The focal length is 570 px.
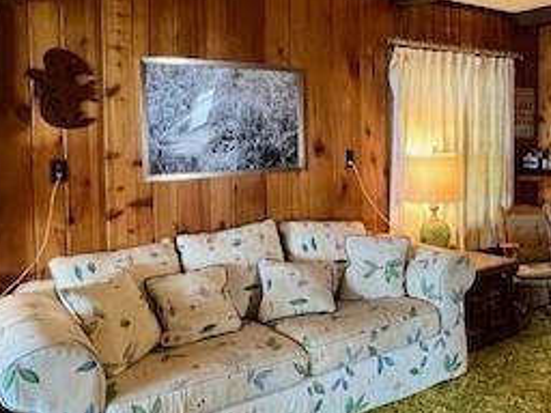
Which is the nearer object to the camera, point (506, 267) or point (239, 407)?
point (239, 407)

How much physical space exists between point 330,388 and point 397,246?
0.87 m

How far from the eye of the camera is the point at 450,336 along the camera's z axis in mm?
3002

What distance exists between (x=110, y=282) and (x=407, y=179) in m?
1.91

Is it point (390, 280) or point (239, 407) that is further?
point (390, 280)

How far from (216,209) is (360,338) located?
3.75 ft

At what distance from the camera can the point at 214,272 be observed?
294cm

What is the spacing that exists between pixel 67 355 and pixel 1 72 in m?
1.40

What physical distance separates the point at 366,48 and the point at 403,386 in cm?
214

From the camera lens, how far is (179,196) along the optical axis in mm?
3272

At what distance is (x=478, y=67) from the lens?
406cm

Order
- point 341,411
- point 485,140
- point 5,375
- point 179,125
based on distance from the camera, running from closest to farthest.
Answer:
point 5,375 → point 341,411 → point 179,125 → point 485,140

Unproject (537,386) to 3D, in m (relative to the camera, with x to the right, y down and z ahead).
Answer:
(1.38, 0.95, 2.83)

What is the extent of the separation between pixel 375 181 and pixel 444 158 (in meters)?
0.52

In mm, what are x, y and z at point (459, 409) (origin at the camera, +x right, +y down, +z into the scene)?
(910, 984, 2713)

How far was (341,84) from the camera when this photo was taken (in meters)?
3.65

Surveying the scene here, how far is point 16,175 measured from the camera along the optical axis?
294 cm

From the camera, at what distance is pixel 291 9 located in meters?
3.44

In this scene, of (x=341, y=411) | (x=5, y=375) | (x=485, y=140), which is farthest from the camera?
(x=485, y=140)

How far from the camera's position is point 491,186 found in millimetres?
4226

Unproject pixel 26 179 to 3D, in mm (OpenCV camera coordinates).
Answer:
(-1077, -146, 2957)

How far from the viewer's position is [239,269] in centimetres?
305

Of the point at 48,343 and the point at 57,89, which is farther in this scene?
the point at 57,89
